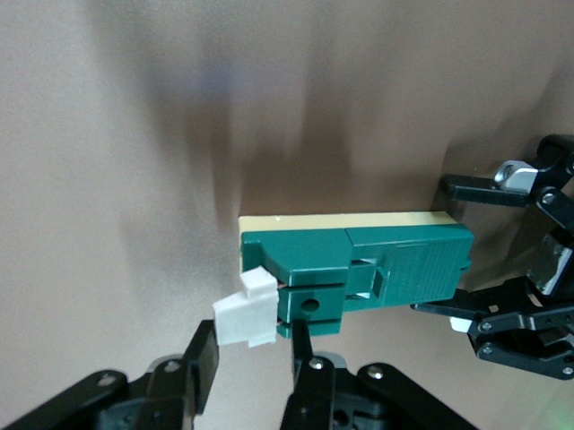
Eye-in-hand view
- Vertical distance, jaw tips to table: 46 millimeters
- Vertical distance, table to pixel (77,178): 0 millimeters
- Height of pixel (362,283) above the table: 34 millimeters
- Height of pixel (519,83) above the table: 0 millimeters
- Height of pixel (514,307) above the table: 36 millimeters
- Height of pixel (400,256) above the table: 33 millimeters
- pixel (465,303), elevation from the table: 24 millimeters
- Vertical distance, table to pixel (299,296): 50 millimeters
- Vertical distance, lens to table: 160 millimeters
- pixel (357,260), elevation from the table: 31 millimeters
